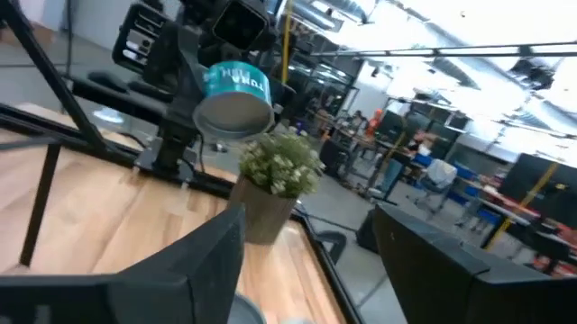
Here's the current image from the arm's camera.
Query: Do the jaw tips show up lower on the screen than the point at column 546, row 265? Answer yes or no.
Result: No.
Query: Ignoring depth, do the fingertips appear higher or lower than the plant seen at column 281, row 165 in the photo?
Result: Lower.
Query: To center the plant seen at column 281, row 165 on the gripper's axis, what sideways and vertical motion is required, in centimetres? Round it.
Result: left by 2, down by 13
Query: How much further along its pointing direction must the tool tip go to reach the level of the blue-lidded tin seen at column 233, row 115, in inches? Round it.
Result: 6
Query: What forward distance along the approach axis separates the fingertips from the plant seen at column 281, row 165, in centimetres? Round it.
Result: 38
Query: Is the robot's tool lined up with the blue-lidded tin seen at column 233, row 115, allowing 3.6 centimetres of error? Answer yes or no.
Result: No.
